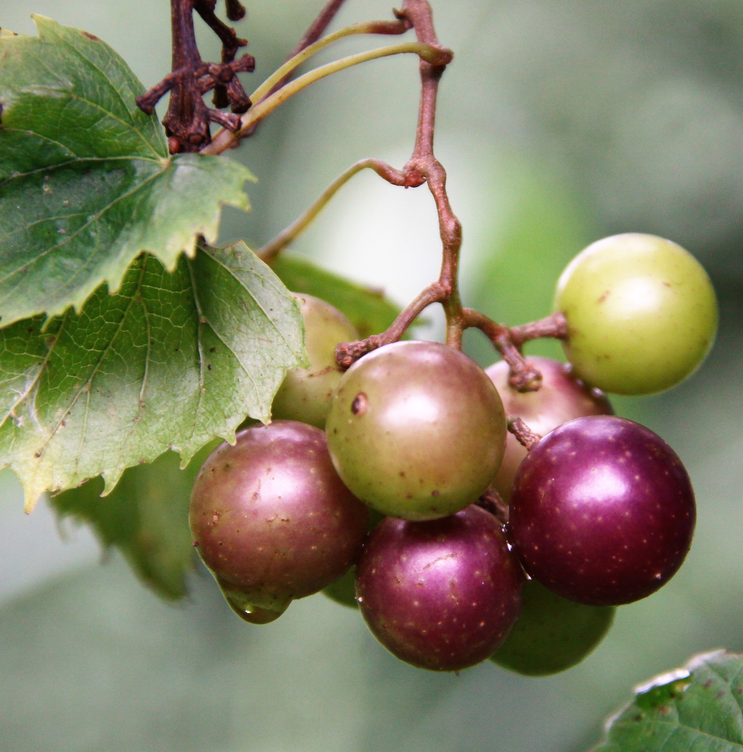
<question>Do you know how wide the reddish purple grape located at (275, 518) is in cm?</question>
<answer>2.0 centimetres</answer>
<question>What's the minimum gripper opening that fits around the green grape located at (417, 429) in cm?</question>
<answer>1.9 centimetres</answer>
<question>What is the length of the curved stem located at (312, 78) at its widest or tallest, whichever is longer in cm?</question>
<answer>3.2 centimetres</answer>
